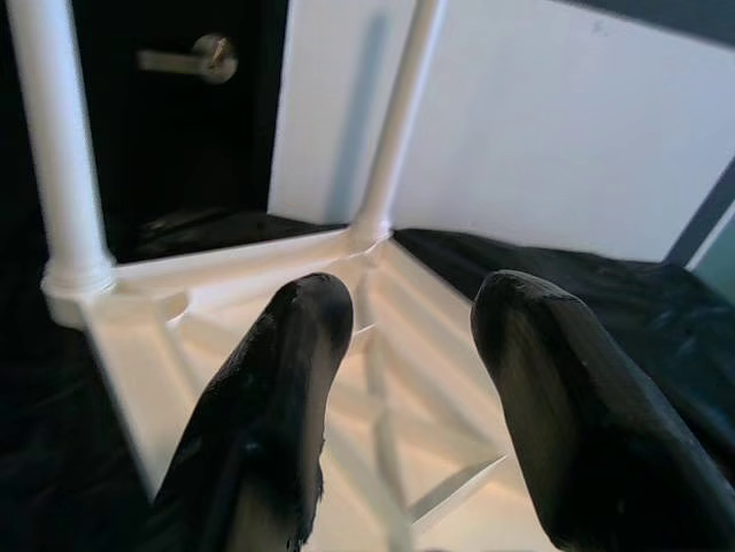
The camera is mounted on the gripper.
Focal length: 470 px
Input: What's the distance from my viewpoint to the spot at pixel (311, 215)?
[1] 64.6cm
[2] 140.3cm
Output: 1
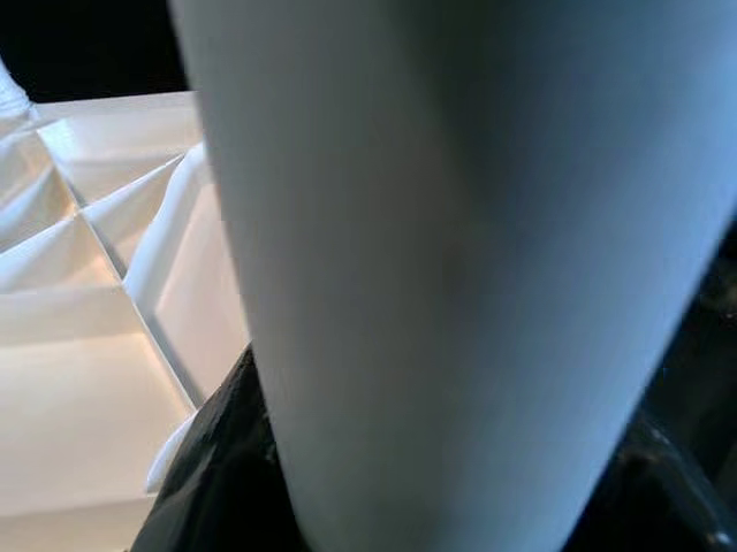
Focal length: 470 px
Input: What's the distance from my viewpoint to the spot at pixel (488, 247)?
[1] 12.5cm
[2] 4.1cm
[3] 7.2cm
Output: 2
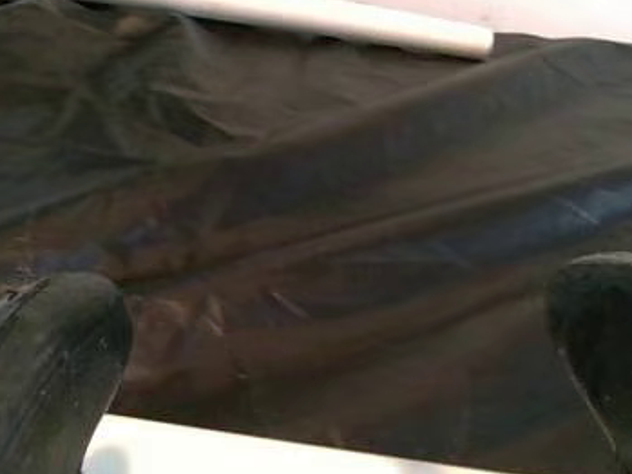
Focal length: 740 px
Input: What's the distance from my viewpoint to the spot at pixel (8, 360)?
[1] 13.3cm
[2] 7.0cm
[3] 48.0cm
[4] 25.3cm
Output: 2
